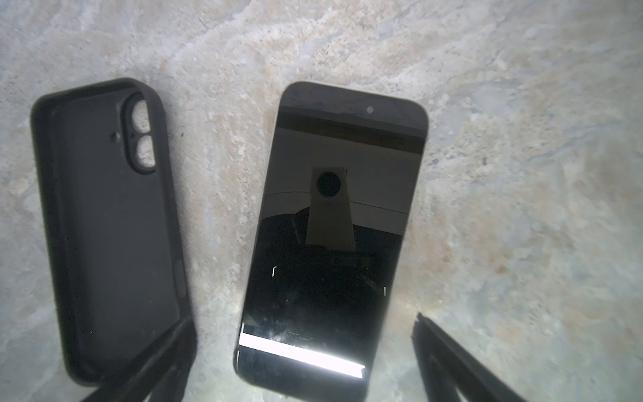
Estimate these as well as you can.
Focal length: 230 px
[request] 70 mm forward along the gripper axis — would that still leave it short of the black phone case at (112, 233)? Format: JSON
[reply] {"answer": false}
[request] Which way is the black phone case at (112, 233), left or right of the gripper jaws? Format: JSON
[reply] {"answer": "left"}
